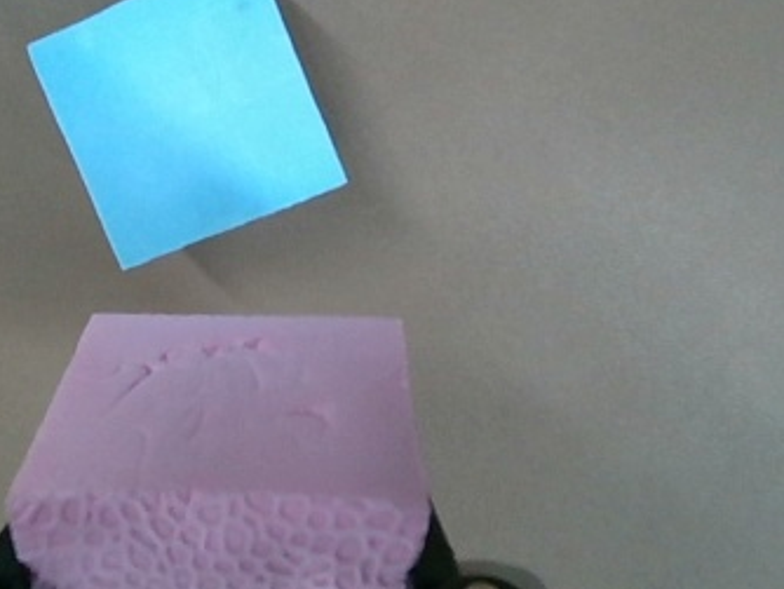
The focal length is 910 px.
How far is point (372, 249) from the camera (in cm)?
28.4
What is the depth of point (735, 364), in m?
0.290
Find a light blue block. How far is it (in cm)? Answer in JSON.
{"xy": [179, 97], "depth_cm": 21.9}
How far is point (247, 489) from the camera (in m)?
0.124
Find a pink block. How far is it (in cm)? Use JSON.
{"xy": [221, 486], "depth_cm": 12.4}
